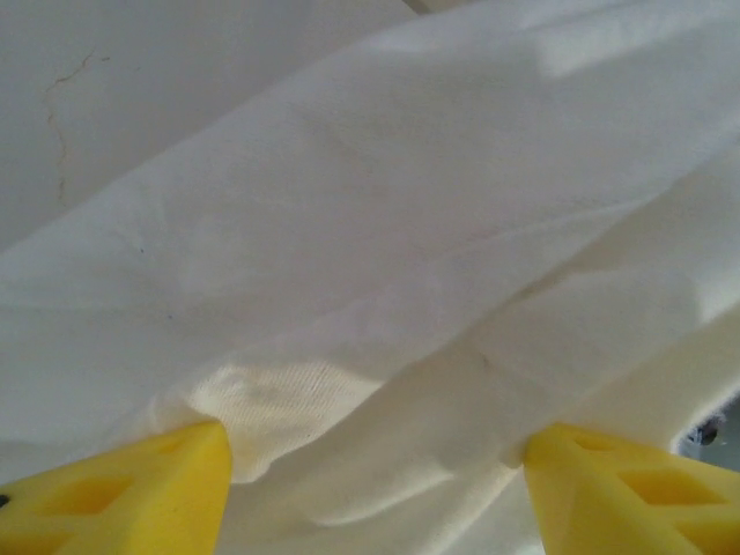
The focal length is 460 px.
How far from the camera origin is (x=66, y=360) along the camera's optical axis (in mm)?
247

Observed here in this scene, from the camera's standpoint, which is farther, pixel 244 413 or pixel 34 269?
pixel 34 269

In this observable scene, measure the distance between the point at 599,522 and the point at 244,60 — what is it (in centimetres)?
46.4

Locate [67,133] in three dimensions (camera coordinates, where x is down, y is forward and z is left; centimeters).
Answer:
(-10.2, 32.1, 21.6)

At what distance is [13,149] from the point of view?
11.82 inches

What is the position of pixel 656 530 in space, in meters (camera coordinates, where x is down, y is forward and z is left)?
(0.031, 0.055, -0.035)

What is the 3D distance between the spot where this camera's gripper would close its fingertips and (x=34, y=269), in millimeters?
259

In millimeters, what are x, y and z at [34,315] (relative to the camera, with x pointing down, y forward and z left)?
(21, 251, 188)

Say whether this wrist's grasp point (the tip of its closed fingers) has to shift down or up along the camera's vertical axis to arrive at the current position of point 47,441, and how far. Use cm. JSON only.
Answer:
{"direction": "down", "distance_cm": 4.9}

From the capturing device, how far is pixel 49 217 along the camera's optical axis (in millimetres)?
289

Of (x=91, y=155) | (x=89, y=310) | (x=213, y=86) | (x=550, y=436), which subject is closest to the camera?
(x=550, y=436)

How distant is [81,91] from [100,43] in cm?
5.9

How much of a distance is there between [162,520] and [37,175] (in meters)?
0.318

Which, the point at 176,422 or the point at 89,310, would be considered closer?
the point at 176,422

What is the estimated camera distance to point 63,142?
317 mm

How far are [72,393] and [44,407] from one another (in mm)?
13

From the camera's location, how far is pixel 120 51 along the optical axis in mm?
375

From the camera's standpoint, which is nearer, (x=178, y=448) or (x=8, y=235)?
(x=178, y=448)

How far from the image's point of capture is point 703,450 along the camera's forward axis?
1.473 ft

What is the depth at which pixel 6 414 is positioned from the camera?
229mm

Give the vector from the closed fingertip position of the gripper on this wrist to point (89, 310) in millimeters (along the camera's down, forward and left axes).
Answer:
(-16, 164, 162)

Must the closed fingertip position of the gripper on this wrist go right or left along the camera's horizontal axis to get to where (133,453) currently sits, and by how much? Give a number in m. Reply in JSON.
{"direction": "left", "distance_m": 0.042}

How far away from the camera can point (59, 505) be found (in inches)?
2.59

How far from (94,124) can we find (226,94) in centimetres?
11.3

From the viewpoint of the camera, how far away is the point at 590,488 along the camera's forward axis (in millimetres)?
68

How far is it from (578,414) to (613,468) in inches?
0.62

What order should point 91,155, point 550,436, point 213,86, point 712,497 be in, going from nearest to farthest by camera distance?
point 712,497 < point 550,436 < point 91,155 < point 213,86
